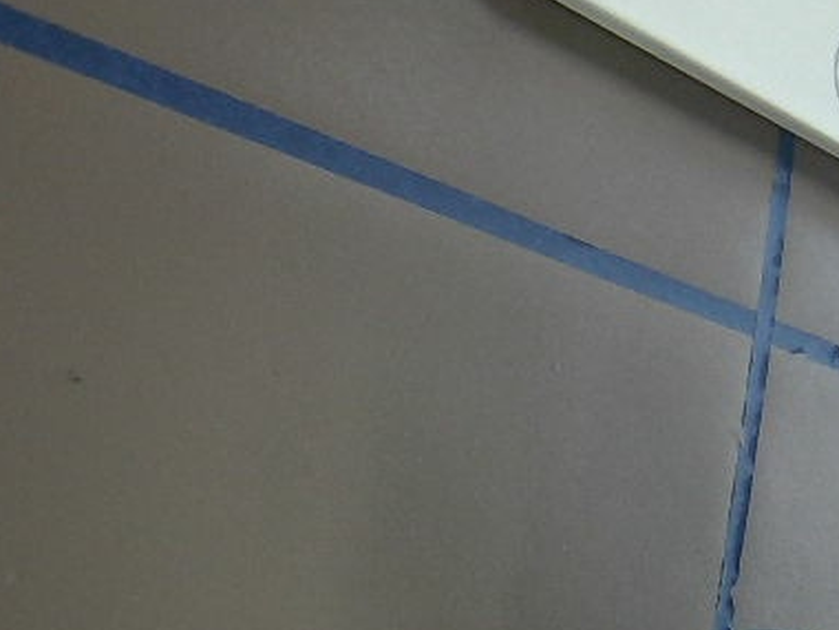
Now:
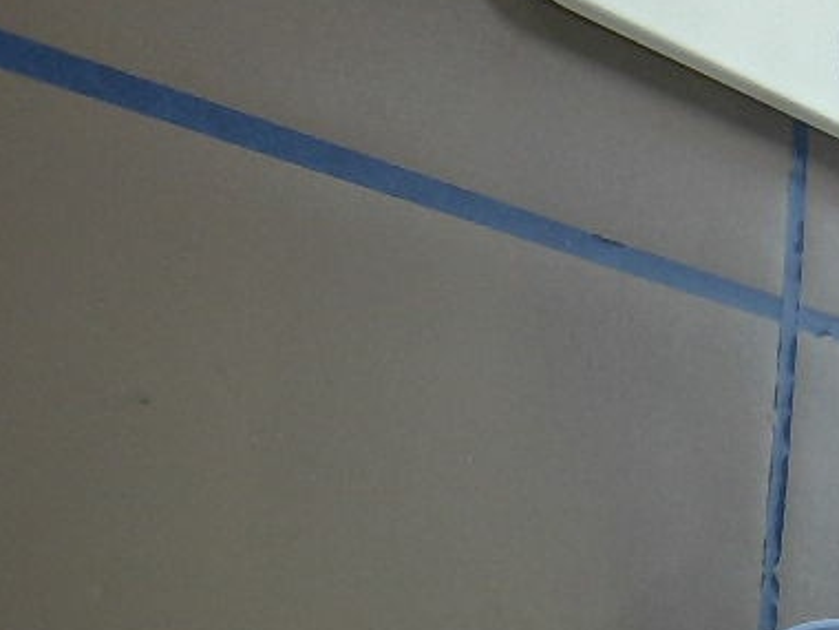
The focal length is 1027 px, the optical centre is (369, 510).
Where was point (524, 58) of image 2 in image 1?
[503, 46]
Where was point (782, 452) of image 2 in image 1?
[747, 470]
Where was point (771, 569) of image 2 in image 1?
[727, 590]
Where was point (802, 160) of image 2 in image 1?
[787, 171]
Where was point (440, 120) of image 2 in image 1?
[410, 105]
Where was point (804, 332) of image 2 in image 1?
[777, 348]
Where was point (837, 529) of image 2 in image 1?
[798, 552]
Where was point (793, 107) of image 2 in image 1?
[781, 116]
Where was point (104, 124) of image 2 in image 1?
[50, 85]
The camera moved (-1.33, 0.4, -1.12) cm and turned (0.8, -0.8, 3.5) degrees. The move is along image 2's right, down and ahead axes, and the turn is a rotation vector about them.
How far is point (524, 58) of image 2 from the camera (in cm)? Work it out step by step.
Same point in image 1: (503, 46)
Lens distortion: small
With the camera's turn undone = (503, 46) rotated by (-0.8, 0.8, -3.5) degrees = (489, 55)
Disparity in x = 489 - 524 = -35 px
Pixels from centre = 489 - 369 = 120 px
Depth = (focal length * move right - pixels from centre * move ahead) / disparity = (1027 * (-1.33) - 120 * (-1.12)) / (-35) = (-1365.91 - (-134.4)) / (-35) = -1231.51 / (-35) = 35.2 cm
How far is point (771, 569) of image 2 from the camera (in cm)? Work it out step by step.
Same point in image 1: (727, 590)
Lens distortion: small
With the camera's turn undone = (727, 590) rotated by (-0.8, 0.8, -3.5) degrees = (748, 582)
Disparity in x = 748 - 771 = -23 px
Pixels from centre = 748 - 369 = 379 px
Depth = (focal length * move right - pixels from centre * move ahead) / disparity = (1027 * (-1.33) - 379 * (-1.12)) / (-23) = (-1365.91 - (-424.48)) / (-23) = -941.43 / (-23) = 40.9 cm
